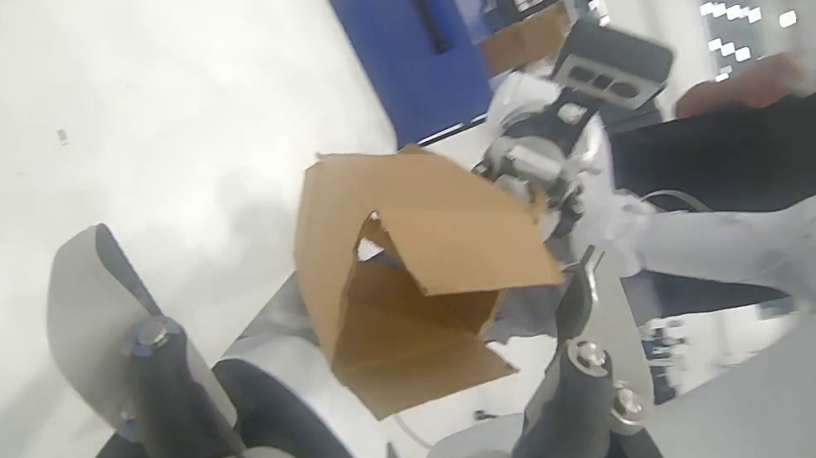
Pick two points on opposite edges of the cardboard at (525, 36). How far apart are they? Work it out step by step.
Actual span ~ 8.6 cm
Endpoints: (519, 23), (536, 60)
Apparent span = sqrt((536 - 519)**2 + (60 - 23)**2) = 41 px
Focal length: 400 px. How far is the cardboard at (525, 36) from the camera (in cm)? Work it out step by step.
Distance from the camera = focal length * actual span / apparent span = 400 * 8.6 / 41 = 83.9 cm
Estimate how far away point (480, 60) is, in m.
0.715
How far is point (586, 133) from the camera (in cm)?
34.1
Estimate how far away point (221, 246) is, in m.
0.370
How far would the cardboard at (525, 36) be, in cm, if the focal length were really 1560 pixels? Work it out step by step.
Distance from the camera = focal length * actual span / apparent span = 1560 * 8.6 / 41 = 327.2 cm
